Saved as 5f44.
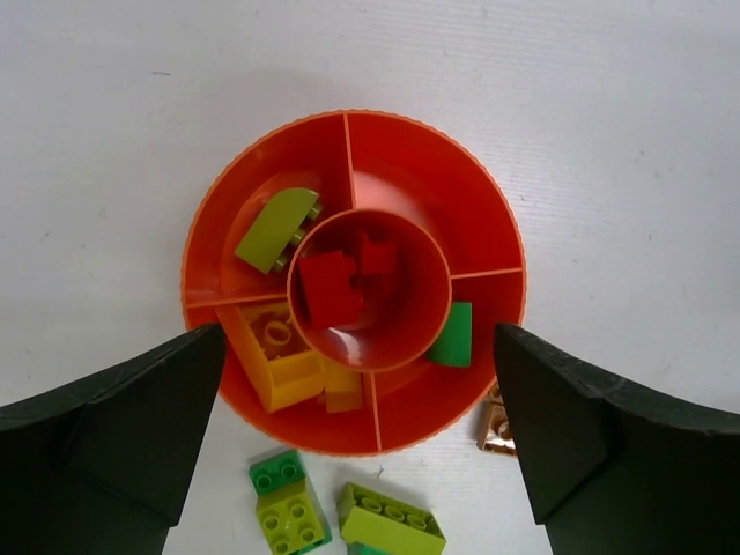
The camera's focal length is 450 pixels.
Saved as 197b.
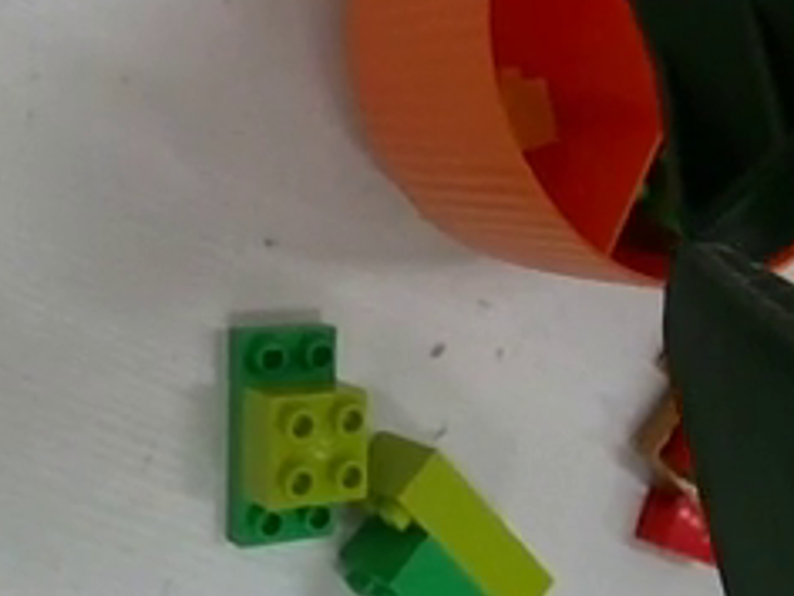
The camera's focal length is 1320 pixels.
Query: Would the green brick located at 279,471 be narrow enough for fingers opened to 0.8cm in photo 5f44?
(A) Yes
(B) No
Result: (B) No
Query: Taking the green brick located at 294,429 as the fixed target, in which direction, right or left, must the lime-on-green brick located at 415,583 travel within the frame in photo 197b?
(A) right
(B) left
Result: (B) left
